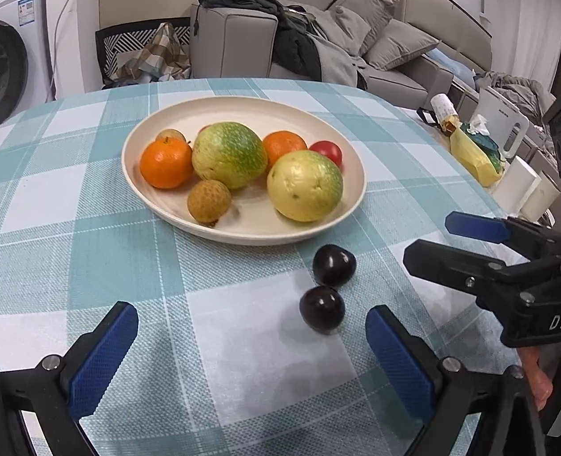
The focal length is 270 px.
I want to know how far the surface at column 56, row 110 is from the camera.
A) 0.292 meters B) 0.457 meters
A)

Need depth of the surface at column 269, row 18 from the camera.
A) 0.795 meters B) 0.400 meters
A)

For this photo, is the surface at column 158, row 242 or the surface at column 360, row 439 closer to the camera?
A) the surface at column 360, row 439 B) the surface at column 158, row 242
A)

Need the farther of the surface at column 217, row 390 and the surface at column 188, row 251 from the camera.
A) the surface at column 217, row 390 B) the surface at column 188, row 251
B)

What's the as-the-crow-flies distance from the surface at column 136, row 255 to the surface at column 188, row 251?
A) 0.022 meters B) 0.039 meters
B)

